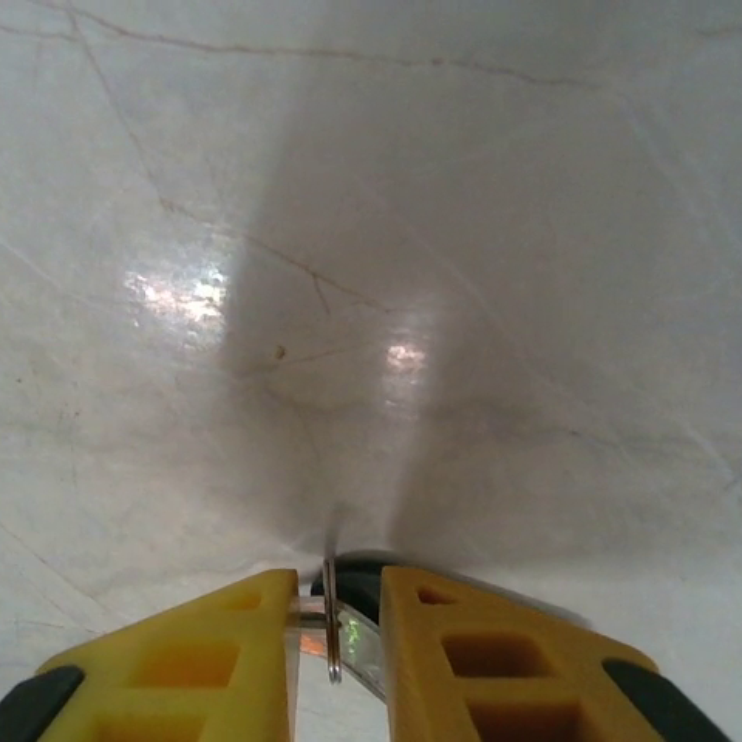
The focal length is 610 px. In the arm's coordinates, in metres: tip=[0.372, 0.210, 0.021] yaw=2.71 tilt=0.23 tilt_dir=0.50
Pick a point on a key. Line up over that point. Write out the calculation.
Key: at (333, 626)
Spot straight below the gripper: (343, 566)
Offset right in the picture ≈ -0.001 m
Offset up in the picture ≈ -0.013 m
Picture right, in the arm's axes = (cos(yaw), sin(yaw)) = (cos(2.71), sin(2.71)) = (-0.908, 0.418)
Picture up, in the arm's axes = (-sin(yaw), cos(yaw)) = (-0.418, -0.908)
Move = offset right × picture right + offset up × picture up = -0.001 × (-0.908, 0.418) + (-0.013) × (-0.418, -0.908) = (0.006, 0.011) m
Target = tip + move = (0.372, 0.210) + (0.006, 0.011) = (0.378, 0.221) m
Distance to move = √(0.006² + 0.011²) = 0.013 m
Lined up before moving (within 0.02 m)? 0.013 < 0.02, so yes
